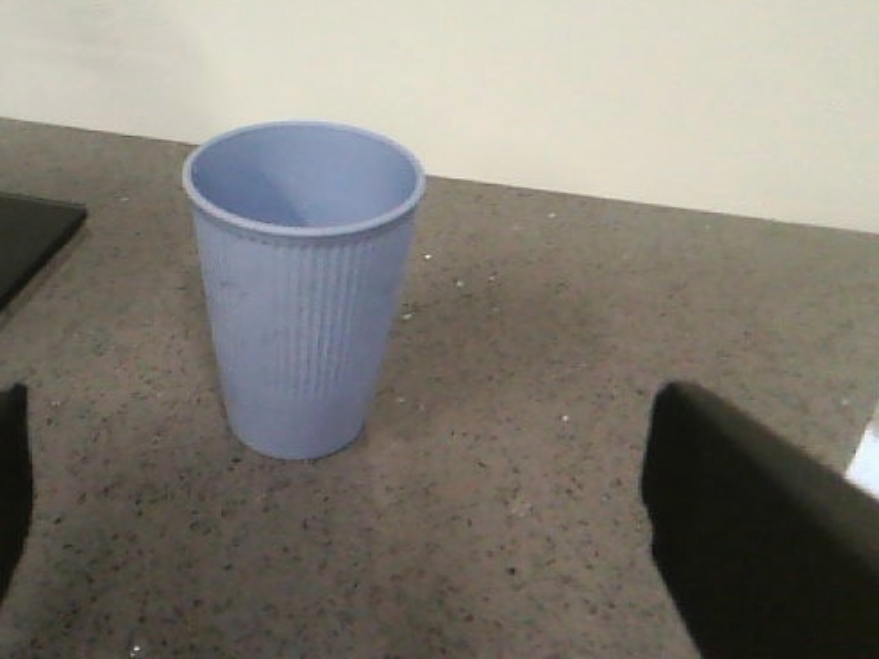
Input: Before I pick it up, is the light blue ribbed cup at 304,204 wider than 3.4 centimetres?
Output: Yep
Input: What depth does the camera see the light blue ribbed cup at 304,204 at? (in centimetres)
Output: About 34.1 centimetres
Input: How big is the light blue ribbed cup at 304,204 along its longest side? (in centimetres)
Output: About 12.3 centimetres
